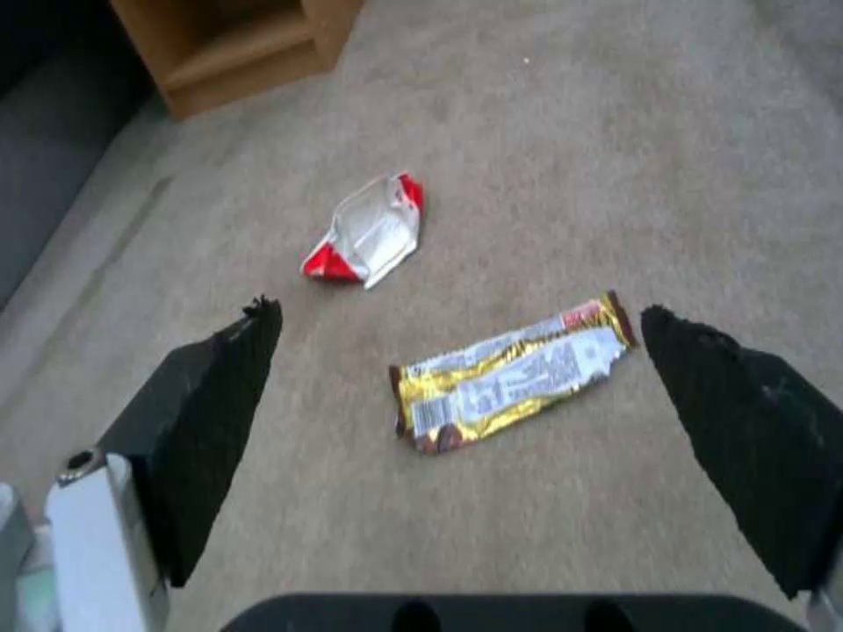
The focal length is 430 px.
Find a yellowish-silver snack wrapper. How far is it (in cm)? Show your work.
Pixel: (461, 396)
Opposite edges: (397, 416), (633, 335)
Size in pixels = √((633 − 397)² + (416 − 335)²) = 250 px
Physical size ≈ 20.1 cm
Distance = focal length × physical size / size in pixels = 430 × 20.1 / 250 = 34.6 cm
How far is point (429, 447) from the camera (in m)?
0.346
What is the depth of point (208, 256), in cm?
61.4
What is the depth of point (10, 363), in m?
0.610
